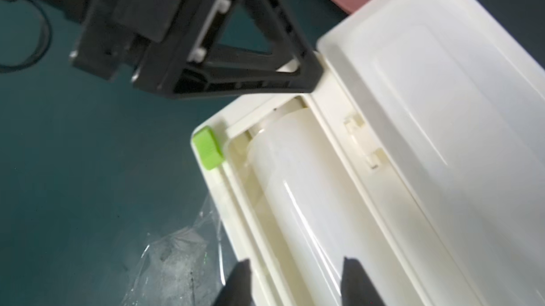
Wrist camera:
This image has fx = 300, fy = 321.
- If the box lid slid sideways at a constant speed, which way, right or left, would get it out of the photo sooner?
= right
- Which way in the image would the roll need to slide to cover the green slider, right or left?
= left
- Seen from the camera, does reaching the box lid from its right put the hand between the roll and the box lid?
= no
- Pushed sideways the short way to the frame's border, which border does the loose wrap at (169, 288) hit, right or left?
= left
